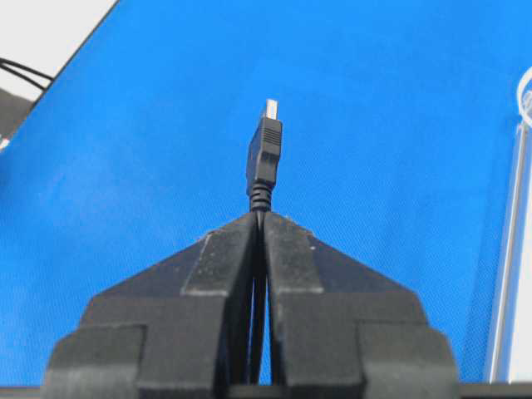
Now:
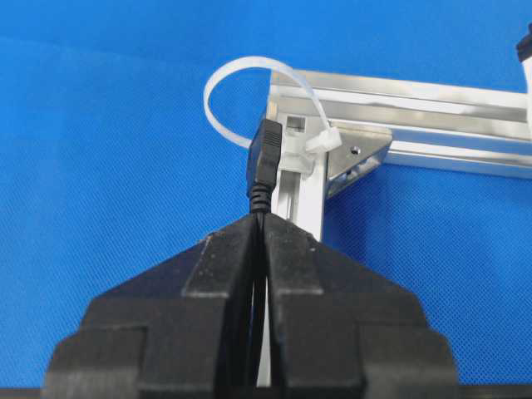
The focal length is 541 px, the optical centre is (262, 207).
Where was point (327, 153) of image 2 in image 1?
out of view
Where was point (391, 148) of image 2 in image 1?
out of view
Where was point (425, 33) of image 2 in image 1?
out of view
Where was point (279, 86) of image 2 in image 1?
out of view
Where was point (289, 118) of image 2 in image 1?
out of view
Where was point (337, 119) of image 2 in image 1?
out of view
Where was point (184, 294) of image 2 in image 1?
on the gripper
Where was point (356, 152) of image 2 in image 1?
out of view
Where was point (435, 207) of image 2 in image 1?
out of view
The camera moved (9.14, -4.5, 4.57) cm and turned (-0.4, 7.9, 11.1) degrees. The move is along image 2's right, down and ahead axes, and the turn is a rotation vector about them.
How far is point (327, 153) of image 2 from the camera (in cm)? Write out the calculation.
Match in image 1: out of view, so can't triangulate
Depth ≈ 21.7 cm
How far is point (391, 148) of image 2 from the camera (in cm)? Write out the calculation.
Match in image 1: out of view, so can't triangulate
Depth ≈ 23.6 cm
